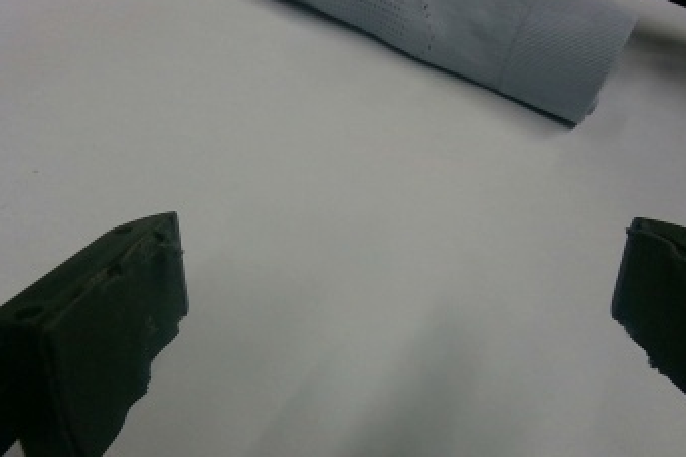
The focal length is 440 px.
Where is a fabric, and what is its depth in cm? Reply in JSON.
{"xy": [526, 33], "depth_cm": 26.1}
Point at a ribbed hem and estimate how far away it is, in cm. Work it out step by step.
Location: (576, 29)
Endpoints: (519, 29), (608, 72)
Span in the image = √((608 − 519)² + (72 − 29)²) = 99 px
True span ≈ 5.7 cm
Distance from the camera = focal length × true span ÷ span in the image = 440 × 5.7 ÷ 99 = 25.3 cm
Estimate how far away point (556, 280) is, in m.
0.189
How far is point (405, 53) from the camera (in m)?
0.300
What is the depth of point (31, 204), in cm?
16.9
